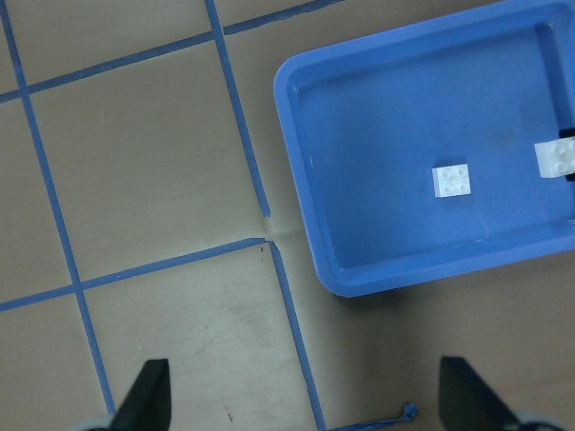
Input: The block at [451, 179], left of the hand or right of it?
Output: right
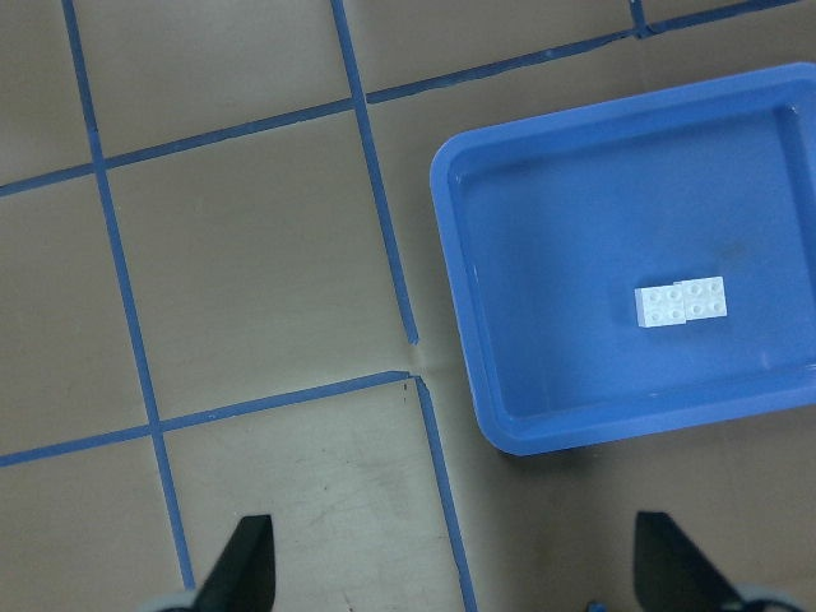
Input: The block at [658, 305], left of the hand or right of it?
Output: right
